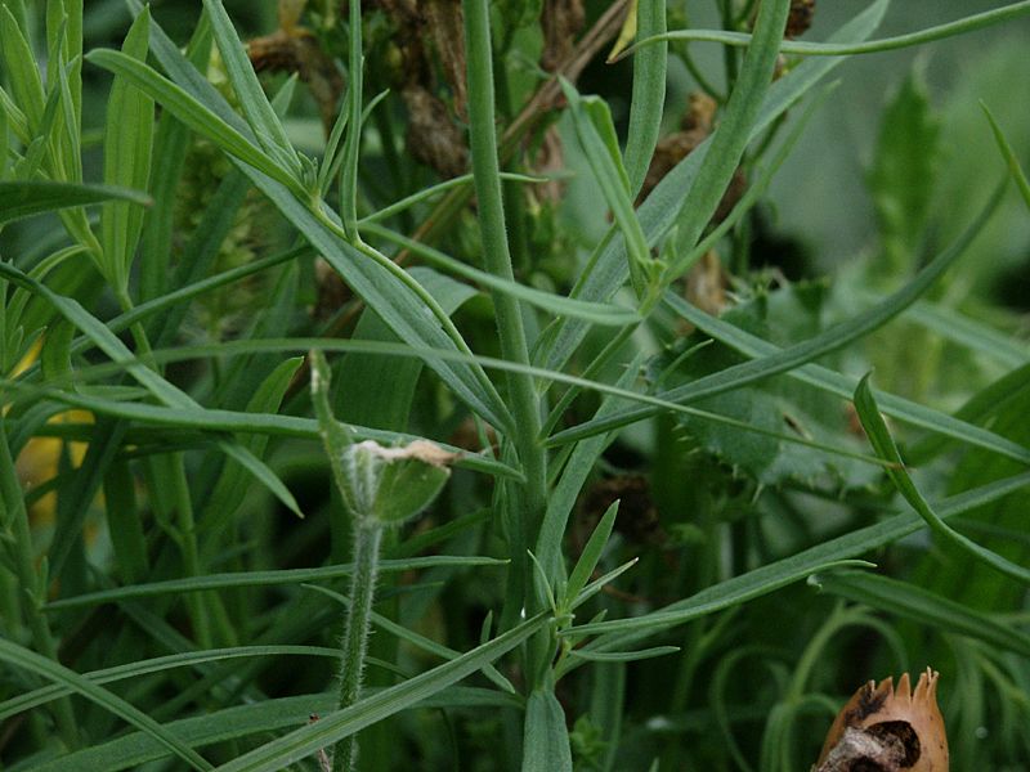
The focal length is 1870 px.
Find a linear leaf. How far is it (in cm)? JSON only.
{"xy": [256, 578], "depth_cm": 18.8}
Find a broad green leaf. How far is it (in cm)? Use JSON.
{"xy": [126, 160], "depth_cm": 19.5}
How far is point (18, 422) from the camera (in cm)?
20.5
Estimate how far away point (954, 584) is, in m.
0.260
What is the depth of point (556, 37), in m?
0.243
